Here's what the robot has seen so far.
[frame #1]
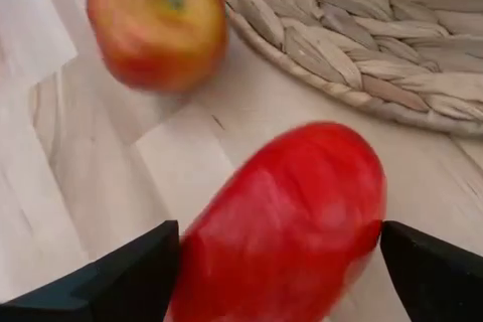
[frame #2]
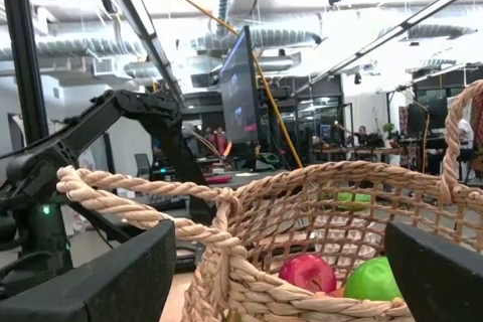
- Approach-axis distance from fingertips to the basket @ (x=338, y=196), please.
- 303 millimeters
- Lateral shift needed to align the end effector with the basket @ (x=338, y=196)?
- right 99 millimeters
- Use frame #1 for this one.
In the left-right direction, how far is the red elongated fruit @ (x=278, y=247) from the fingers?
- left 4 millimeters
